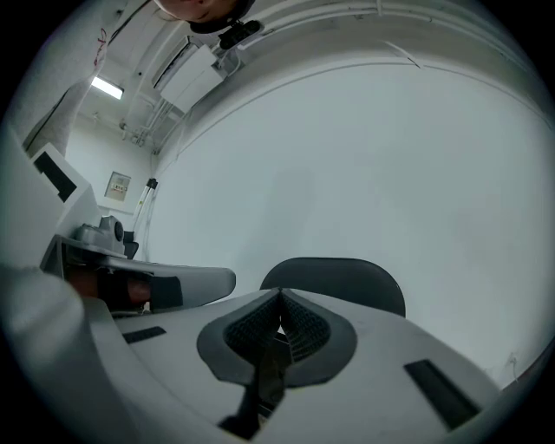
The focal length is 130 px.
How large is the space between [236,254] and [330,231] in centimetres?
39.7

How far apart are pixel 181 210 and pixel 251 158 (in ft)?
2.438

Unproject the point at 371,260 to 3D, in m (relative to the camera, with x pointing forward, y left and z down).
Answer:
(0.317, -0.260, 0.109)

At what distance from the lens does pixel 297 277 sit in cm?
36.9

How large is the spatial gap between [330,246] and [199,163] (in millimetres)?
1122

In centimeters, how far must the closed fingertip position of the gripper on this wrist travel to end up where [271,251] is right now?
36.7

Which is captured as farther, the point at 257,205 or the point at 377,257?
the point at 257,205

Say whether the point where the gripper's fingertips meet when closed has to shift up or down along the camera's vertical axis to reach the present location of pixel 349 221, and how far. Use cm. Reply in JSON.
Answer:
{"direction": "up", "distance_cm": 5.4}

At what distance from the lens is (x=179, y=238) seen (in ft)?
2.774

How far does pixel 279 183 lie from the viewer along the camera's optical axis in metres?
0.512

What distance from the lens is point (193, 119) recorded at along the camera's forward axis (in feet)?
5.040

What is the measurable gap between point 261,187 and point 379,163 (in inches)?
17.93

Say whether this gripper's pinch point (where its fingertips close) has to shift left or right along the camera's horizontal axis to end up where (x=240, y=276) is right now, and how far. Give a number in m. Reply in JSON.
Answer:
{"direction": "left", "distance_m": 0.155}

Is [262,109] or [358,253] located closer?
[358,253]

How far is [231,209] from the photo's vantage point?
61.3cm

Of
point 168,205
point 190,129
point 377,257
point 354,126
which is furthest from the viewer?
point 190,129

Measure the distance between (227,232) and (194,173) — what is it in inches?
28.08

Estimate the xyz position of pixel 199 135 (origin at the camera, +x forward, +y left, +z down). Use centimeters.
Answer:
(114.4, 87.2, -94.0)

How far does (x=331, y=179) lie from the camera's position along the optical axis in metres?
0.417

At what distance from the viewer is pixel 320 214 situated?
1.357 feet

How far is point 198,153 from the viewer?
100.6 cm

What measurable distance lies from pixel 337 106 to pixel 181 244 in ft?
4.108

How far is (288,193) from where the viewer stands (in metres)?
0.484

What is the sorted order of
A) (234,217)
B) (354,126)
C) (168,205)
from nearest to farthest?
1. (354,126)
2. (234,217)
3. (168,205)

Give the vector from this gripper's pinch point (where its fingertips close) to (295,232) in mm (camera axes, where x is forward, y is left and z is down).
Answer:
(335, -62, -16)

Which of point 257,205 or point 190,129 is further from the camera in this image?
point 190,129

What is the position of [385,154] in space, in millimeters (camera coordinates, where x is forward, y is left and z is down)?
(340, -357, -226)
